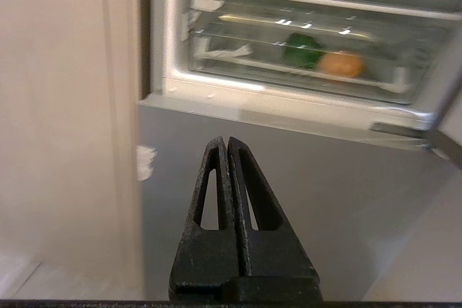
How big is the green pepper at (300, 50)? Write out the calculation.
Physical size ≈ 7.5 cm
Edge pixels: (285, 46), (322, 56)
Size in pixels = √((322 - 285)² + (56 - 46)²) = 38 px
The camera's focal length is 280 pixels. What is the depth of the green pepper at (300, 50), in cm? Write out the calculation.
Distance from the camera = focal length · physical size / size in pixels = 280 · 7.5 / 38 = 55.3 cm
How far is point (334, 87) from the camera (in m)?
0.553
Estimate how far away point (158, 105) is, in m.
0.540
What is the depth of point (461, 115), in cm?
41.7
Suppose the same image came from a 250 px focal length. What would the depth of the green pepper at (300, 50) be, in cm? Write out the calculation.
Distance from the camera = focal length · physical size / size in pixels = 250 · 7.5 / 38 = 49.3 cm
